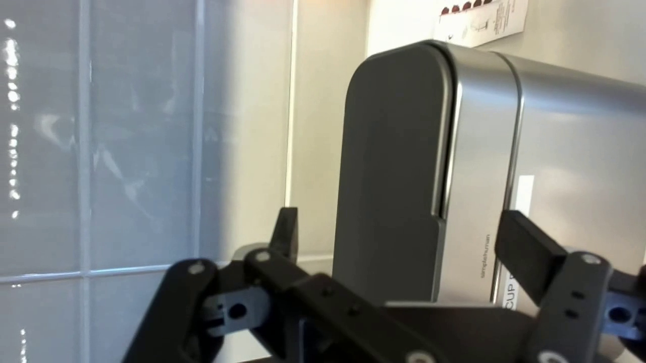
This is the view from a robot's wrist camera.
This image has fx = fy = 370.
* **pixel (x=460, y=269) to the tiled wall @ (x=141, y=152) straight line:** 326 mm
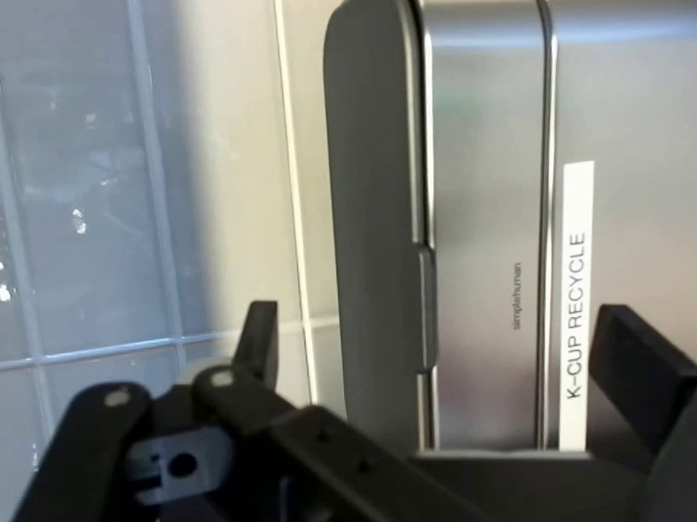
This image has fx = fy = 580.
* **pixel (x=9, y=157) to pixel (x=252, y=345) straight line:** 366 mm
